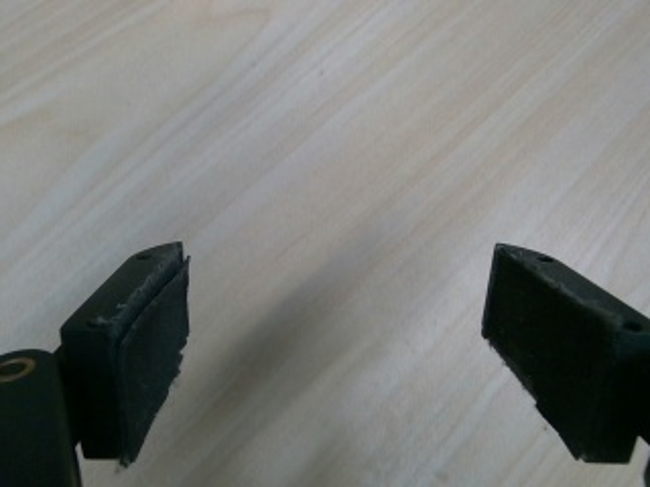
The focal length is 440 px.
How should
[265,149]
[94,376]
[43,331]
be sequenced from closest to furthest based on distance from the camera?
[94,376] → [43,331] → [265,149]

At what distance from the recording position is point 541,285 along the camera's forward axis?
83 millimetres

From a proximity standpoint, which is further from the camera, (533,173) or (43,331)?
(533,173)

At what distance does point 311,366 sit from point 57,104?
12.4cm

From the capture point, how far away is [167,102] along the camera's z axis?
153mm

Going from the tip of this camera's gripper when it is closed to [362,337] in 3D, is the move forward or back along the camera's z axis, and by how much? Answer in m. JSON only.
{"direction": "forward", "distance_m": 0.034}

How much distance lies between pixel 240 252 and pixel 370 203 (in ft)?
0.16

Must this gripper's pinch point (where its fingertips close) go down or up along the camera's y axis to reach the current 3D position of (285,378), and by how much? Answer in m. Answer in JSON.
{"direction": "down", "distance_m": 0.036}

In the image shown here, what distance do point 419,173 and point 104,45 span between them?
0.404 ft

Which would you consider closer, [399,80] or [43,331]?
[43,331]

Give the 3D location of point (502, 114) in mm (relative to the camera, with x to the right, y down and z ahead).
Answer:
(69, -50, 175)

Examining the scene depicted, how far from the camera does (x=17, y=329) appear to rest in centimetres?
13.0

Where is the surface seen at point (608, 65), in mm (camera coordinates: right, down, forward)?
(117, -74, 189)

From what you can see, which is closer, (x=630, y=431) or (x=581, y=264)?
(x=630, y=431)

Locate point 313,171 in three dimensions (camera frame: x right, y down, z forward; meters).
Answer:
(-0.004, -0.026, 0.157)

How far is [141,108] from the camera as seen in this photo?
15.1cm

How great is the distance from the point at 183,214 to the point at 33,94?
0.07 metres

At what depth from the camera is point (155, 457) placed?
13.0 centimetres

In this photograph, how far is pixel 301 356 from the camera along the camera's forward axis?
0.14 metres

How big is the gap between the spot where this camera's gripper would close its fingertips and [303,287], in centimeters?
3.6

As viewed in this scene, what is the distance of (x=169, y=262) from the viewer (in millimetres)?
84

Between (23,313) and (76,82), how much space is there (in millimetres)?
81

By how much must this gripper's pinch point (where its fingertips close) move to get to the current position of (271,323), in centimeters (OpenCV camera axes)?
(-2.0, 1.9, 3.0)

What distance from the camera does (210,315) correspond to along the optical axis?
14.1 cm

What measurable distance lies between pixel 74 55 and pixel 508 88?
164mm

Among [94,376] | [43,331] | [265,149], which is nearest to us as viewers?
[94,376]

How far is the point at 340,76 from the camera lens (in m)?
0.17
